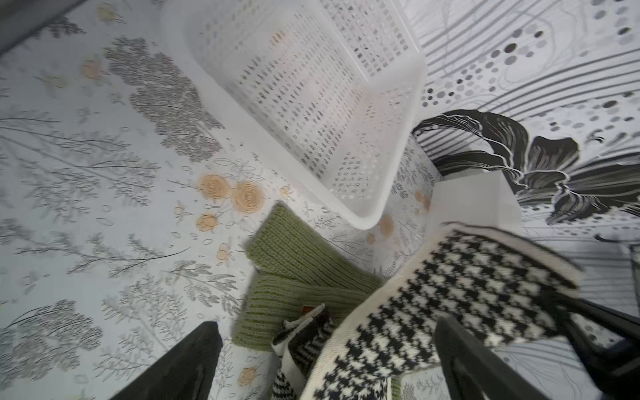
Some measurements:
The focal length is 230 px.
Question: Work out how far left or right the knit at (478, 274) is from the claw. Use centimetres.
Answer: right by 18.8cm

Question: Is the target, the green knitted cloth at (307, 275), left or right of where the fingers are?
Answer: left

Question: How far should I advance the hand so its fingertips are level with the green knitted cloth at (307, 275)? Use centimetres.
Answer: about 18.0cm

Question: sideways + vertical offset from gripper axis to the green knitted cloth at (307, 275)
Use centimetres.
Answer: left by 2.2cm, down by 14.8cm

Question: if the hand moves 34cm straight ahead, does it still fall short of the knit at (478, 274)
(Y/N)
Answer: N

